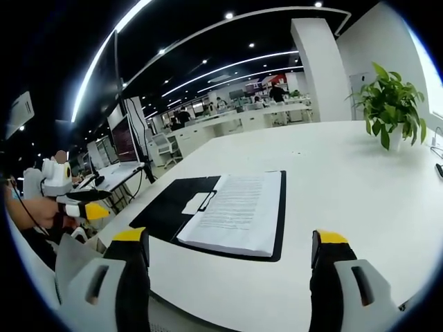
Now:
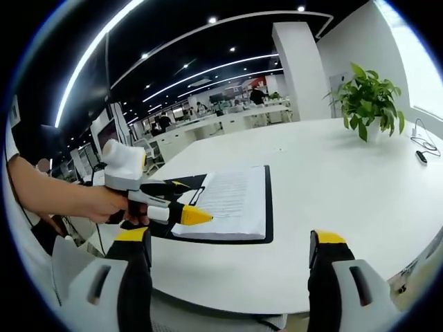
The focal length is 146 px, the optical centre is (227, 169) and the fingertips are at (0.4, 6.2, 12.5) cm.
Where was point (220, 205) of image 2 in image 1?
[229, 213]
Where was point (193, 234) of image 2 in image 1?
[199, 243]
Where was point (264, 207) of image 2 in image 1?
[276, 220]
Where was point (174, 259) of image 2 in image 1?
[177, 264]
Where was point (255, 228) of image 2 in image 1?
[263, 244]
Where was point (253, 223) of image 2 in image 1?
[261, 238]
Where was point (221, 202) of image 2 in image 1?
[231, 210]
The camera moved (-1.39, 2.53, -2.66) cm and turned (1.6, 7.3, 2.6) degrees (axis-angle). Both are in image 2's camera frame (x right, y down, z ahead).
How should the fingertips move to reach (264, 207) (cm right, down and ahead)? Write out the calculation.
Same point in image 1: (276, 220)
Lens distortion: too large to triangulate
Depth by eye ≈ 31.2 cm
Right of the camera ≈ 8.4 cm
Down from the camera ≈ 8.7 cm
Offset = (right, down, depth) - fingertips = (8.4, 8.7, 31.2) - (0.4, 6.2, 12.5) = (8.0, 2.5, 18.7) cm
Between the fingers? no
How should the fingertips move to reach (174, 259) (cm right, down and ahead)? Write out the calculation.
Same point in image 1: (177, 264)
Lens distortion: too large to triangulate
Depth by eye ≈ 24.6 cm
Right of the camera ≈ -10.9 cm
Down from the camera ≈ 18.7 cm
Offset = (right, down, depth) - fingertips = (-10.9, 18.7, 24.6) - (0.4, 6.2, 12.5) = (-11.3, 12.5, 12.1) cm
Between the fingers? no
